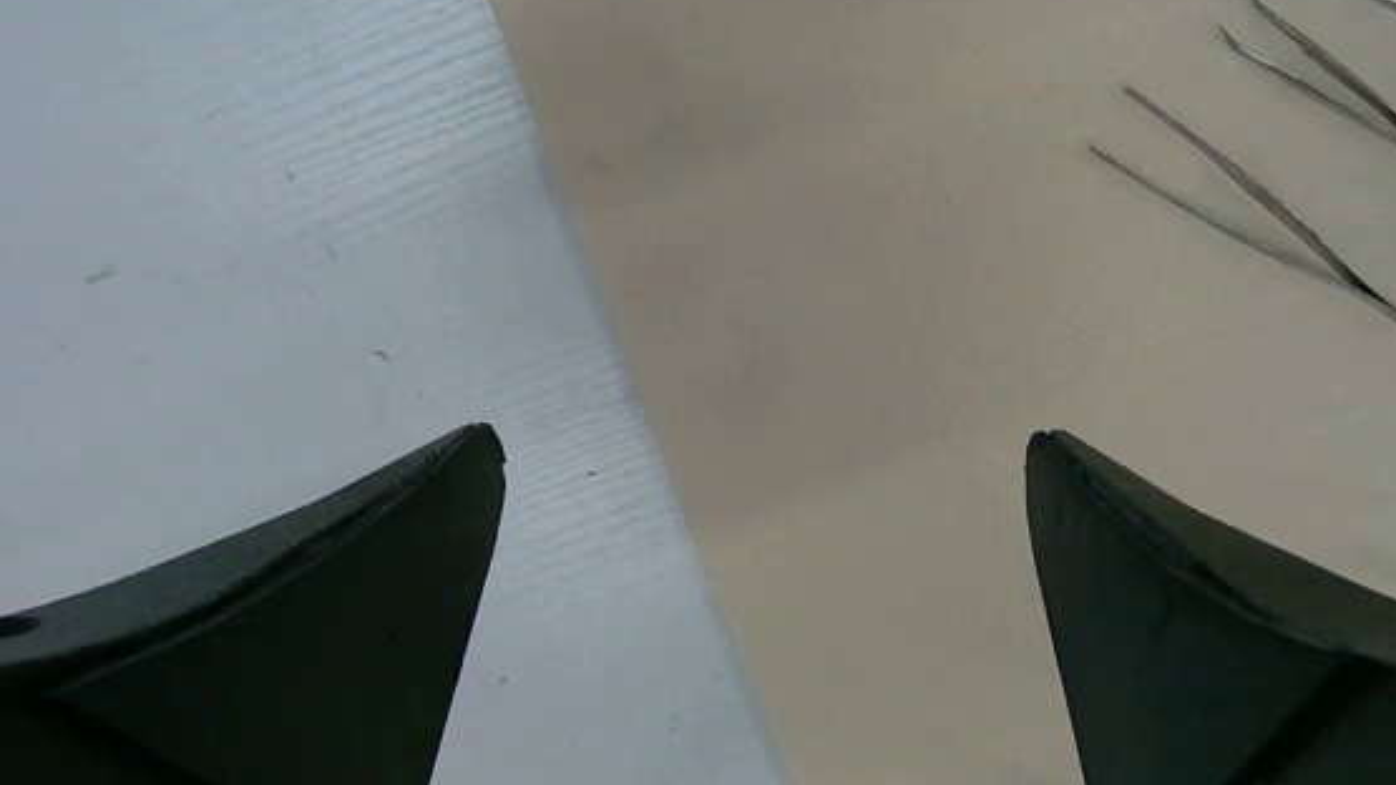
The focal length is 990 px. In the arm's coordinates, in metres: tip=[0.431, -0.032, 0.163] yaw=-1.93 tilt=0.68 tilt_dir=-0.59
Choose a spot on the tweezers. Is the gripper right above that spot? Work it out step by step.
Tweezers: at (1334, 272)
Going straight down, the gripper lands at: (698, 285)
Offset right in the picture ≈ 0.209 m
Offset up in the picture ≈ -0.002 m
Picture right, in the arm's axes = (cos(yaw), sin(yaw)) = (cos(-1.93), sin(-1.93)) = (-0.352, -0.936)
Picture up, in the arm's axes = (-sin(yaw), cos(yaw)) = (0.936, -0.352)
Move = offset right * picture right + offset up * picture up = 0.209 * (-0.352, -0.936) + (-0.002) * (0.936, -0.352) = (-0.075, -0.195) m
Goal = tip + move = (0.431, -0.032) + (-0.075, -0.195) = (0.356, -0.227) m
Distance to move = sqrt((-0.075)^2 + (-0.195)^2) = 0.209 m
Lined up (within 0.02 m)? 0.209 >= 0.02, so no
